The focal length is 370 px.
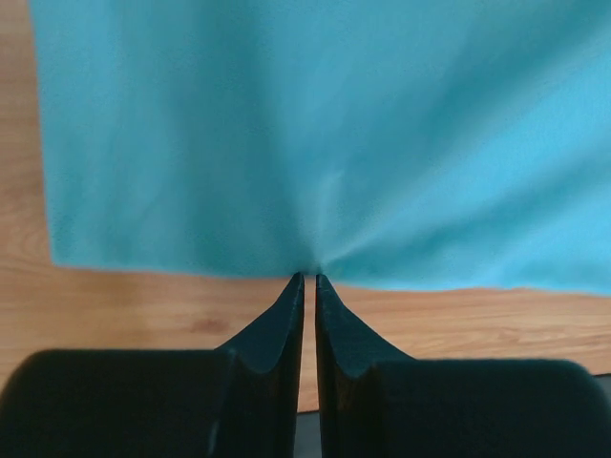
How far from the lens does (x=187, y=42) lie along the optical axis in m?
0.088

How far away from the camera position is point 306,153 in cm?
11.4

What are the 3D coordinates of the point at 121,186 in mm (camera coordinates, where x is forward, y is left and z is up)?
(110, 57, 13)

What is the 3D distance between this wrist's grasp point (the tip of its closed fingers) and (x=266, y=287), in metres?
0.018

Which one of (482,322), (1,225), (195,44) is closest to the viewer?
(195,44)

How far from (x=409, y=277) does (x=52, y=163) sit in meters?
0.137

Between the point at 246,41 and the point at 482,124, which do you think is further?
the point at 482,124

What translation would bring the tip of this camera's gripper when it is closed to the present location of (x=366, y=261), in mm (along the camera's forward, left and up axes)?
(6, -24, 8)

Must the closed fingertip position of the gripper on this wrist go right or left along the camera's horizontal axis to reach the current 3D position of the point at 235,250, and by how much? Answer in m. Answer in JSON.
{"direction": "left", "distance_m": 0.027}

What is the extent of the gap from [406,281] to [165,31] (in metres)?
0.131

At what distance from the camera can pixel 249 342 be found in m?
0.081

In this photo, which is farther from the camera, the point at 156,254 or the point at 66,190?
the point at 156,254

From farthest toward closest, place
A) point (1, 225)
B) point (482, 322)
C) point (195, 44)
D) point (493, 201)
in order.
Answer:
point (482, 322) → point (493, 201) → point (1, 225) → point (195, 44)

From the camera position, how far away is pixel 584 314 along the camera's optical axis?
221 mm

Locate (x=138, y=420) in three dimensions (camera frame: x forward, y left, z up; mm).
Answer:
(29, 14, -15)

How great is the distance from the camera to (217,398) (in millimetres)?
30

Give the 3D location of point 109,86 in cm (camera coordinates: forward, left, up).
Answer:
(9.1, 5.0, 3.6)

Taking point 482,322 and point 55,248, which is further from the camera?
point 482,322

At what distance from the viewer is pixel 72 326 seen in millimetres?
151

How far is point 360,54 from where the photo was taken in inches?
3.82

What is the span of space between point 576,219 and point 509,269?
0.034 m

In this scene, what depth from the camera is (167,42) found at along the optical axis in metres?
0.087

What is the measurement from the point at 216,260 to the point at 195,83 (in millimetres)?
66

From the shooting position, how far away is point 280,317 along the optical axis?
0.322 ft

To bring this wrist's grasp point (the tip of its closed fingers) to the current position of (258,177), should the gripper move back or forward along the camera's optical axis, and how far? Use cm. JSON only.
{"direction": "back", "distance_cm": 3.2}

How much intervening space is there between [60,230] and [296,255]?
7.9 cm

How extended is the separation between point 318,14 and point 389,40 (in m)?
0.020
